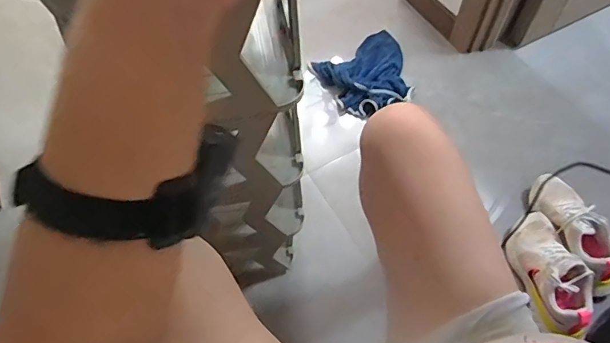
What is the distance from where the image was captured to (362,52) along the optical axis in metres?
1.20

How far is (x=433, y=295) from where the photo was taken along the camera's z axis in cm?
50.9

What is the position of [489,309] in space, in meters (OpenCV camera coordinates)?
(0.191, 0.143, 0.467)

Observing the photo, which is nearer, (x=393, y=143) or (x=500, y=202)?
(x=393, y=143)

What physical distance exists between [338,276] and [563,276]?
0.42m

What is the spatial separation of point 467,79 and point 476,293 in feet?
2.57

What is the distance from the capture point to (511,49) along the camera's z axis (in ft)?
4.12

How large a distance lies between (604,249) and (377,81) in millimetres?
628

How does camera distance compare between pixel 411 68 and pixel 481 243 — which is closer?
pixel 481 243

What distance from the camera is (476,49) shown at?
1284 millimetres

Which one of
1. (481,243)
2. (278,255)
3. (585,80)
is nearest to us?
(481,243)

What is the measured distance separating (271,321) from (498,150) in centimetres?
68.2

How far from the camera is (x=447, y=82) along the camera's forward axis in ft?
3.77

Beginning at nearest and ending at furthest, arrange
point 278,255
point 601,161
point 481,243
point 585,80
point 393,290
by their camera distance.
1. point 481,243
2. point 393,290
3. point 278,255
4. point 601,161
5. point 585,80

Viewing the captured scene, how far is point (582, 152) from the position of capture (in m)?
1.06

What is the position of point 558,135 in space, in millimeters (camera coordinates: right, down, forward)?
(619, -88, 1093)

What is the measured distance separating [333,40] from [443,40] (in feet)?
1.19

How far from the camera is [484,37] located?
4.129 feet

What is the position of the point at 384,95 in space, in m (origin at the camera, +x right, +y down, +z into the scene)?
(0.201, -0.193, 1.140)

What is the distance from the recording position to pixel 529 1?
1.11 m

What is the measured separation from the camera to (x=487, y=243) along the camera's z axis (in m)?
0.51

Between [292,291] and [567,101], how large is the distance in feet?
2.74

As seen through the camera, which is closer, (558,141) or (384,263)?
(384,263)
